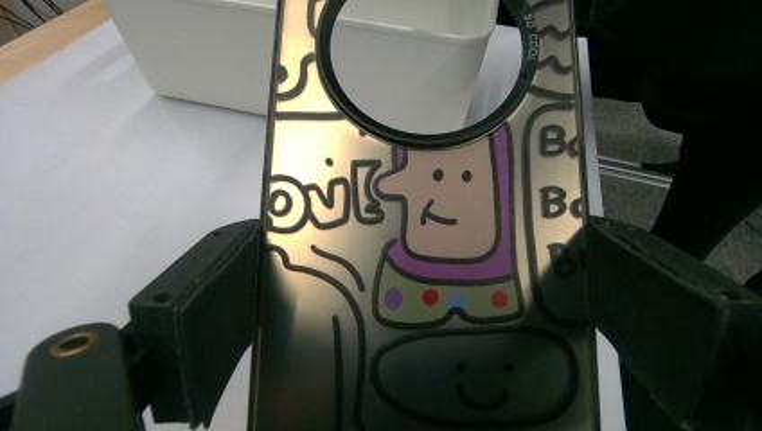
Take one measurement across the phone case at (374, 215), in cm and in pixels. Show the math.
True size ≈ 7.0 cm
Edges: (261, 215), (583, 215)
Size in pixels = 583 − 261 = 322 px
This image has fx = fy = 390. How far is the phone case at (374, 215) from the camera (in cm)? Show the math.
Depth = focal length × true size / size in pixels = 390 × 7.0 / 322 = 8.5 cm
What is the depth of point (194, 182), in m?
0.267
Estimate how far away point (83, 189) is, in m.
0.260
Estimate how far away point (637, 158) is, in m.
1.111
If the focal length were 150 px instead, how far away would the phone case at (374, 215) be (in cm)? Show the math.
Depth = focal length × true size / size in pixels = 150 × 7.0 / 322 = 3.3 cm
